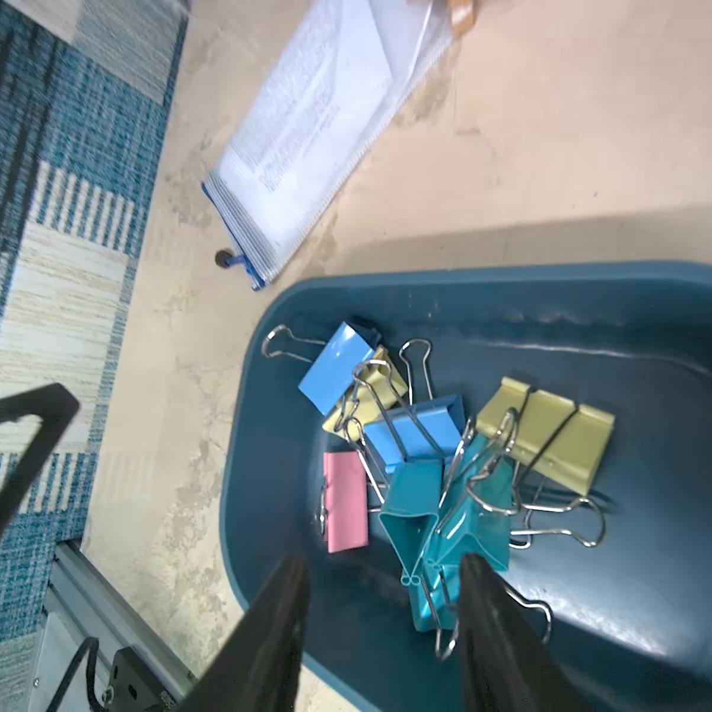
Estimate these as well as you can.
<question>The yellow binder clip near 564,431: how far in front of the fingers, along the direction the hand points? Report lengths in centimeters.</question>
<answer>About 8.0 cm along the axis.</answer>
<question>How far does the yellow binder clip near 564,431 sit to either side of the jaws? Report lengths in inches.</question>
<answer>Close to 3.1 in right.</answer>
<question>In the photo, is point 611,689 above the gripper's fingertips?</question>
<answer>No.</answer>
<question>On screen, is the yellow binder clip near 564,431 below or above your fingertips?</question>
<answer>The yellow binder clip near 564,431 appears above the fingertips in the frame.</answer>
